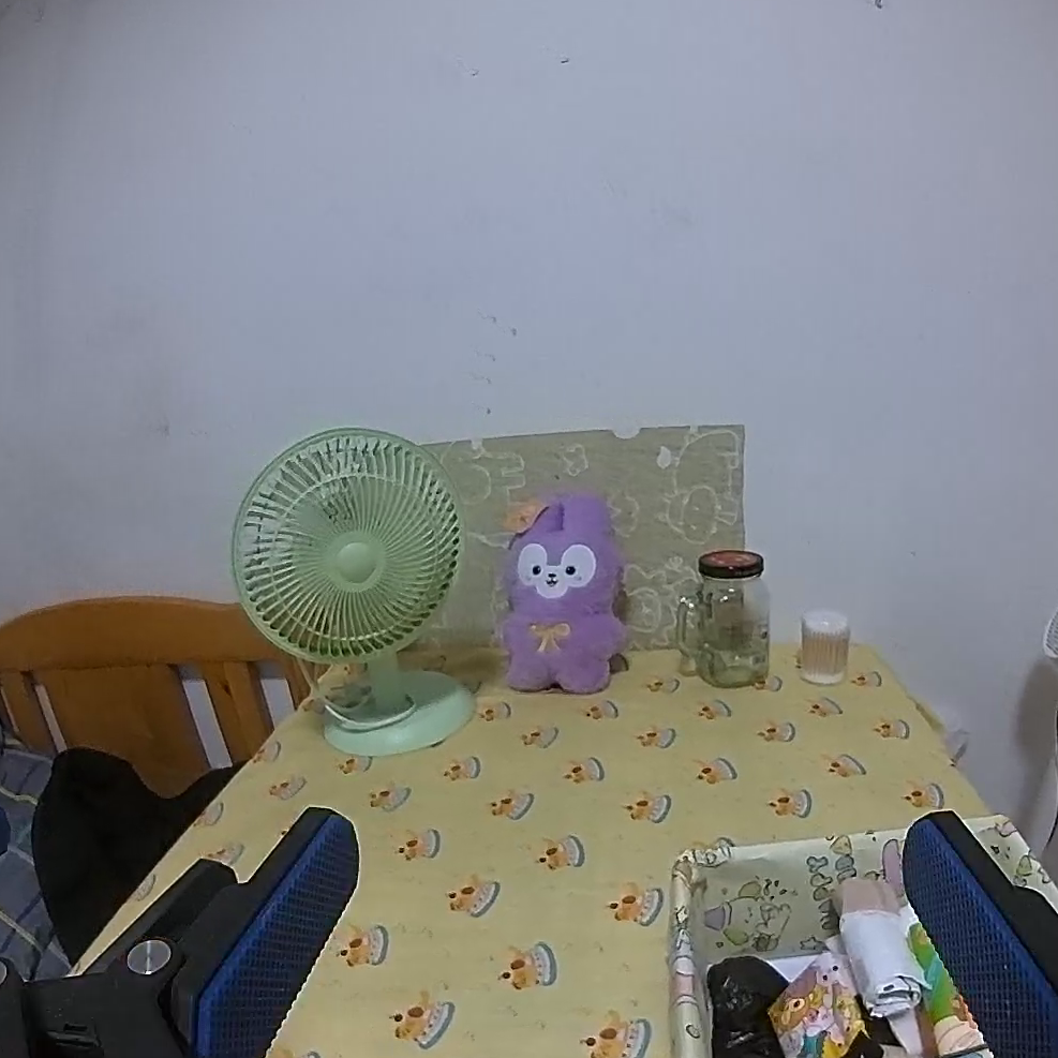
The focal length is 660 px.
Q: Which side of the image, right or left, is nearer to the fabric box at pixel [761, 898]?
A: right
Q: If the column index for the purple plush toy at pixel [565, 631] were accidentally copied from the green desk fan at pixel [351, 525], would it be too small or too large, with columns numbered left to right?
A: too small
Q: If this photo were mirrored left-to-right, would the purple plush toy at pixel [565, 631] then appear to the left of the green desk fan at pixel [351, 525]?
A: yes
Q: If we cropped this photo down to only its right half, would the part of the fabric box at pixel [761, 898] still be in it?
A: yes
